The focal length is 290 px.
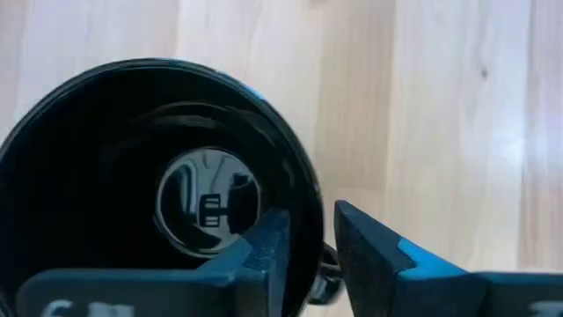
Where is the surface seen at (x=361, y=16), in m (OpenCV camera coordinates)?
(0.052, -0.098, 0.191)

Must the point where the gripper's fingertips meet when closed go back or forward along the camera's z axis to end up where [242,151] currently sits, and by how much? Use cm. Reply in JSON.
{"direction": "forward", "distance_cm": 5.0}

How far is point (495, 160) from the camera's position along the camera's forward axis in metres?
0.192

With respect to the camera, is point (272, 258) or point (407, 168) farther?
point (407, 168)

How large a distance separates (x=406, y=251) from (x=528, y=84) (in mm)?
205

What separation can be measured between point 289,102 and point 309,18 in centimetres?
5.9

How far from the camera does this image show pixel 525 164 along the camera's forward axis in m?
0.193

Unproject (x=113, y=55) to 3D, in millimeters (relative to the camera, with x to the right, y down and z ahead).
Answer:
(-109, -68, 181)

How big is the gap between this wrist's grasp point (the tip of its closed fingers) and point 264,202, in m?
0.061

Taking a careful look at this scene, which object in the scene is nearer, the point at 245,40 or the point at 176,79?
the point at 176,79

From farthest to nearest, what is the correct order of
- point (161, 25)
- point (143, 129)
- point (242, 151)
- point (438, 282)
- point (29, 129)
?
point (161, 25) > point (242, 151) > point (143, 129) > point (29, 129) > point (438, 282)

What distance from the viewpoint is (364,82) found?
0.621 feet

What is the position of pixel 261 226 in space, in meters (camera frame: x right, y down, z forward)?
(-0.006, 0.018, 0.081)

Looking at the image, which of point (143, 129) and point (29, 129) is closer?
point (29, 129)

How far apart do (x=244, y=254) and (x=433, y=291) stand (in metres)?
0.038

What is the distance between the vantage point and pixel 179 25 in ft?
0.605

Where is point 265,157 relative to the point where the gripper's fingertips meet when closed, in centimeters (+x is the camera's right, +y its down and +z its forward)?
(-2.0, -2.1, 3.7)

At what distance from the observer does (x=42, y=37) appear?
0.180 meters

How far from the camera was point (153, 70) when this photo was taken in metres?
0.103

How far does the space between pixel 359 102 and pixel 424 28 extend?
70 millimetres

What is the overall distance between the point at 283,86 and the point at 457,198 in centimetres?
13.8

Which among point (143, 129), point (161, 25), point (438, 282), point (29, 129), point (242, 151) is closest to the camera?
point (438, 282)

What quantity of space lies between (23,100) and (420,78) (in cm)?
25.7

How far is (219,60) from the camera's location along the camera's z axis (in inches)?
7.27

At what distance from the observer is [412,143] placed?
18.9 cm

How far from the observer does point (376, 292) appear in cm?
6.7

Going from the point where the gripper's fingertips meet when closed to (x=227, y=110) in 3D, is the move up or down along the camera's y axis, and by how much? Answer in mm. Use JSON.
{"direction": "up", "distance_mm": 43}
